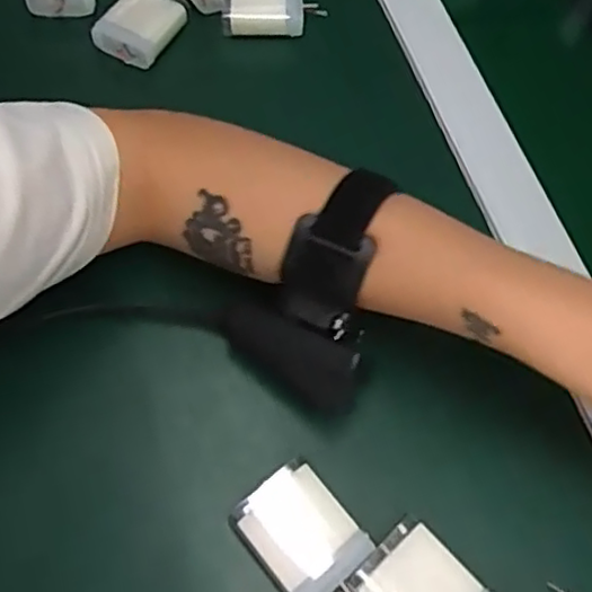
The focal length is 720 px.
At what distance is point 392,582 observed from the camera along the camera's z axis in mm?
318

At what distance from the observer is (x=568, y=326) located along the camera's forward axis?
28.0 cm

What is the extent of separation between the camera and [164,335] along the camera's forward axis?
1.199 ft

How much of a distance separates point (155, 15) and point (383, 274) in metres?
0.241

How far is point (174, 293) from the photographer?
366 millimetres

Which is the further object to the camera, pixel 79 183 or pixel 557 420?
pixel 557 420

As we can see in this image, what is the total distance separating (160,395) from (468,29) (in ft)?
2.515

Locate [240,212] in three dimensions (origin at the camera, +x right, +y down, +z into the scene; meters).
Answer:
(-0.025, -0.038, 0.313)

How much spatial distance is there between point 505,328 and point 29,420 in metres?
0.218

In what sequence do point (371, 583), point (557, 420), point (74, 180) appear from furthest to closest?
1. point (557, 420)
2. point (371, 583)
3. point (74, 180)

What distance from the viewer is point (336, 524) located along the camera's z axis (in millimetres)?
323

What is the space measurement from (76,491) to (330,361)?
13.0 cm

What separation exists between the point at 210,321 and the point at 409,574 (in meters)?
0.146

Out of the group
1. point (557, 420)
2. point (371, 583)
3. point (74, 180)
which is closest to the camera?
point (74, 180)

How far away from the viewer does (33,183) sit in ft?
0.849

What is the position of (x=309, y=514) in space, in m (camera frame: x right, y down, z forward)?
(0.005, 0.093, 0.324)

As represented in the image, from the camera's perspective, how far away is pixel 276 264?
320 millimetres

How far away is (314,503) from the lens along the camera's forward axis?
0.326 meters

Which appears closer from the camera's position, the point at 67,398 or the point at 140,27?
the point at 67,398

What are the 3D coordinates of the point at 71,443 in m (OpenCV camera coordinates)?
(-0.105, 0.067, 0.342)

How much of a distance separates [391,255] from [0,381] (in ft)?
0.630

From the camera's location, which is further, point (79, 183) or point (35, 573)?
point (35, 573)

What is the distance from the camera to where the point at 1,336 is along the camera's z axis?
0.346 metres
